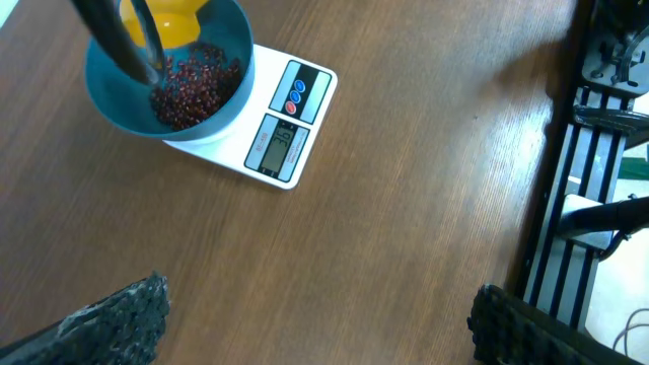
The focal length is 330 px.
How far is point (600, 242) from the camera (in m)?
0.32
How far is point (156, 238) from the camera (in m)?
0.38
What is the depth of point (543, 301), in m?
0.32
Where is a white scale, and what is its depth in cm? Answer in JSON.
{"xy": [262, 146], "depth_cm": 37.5}
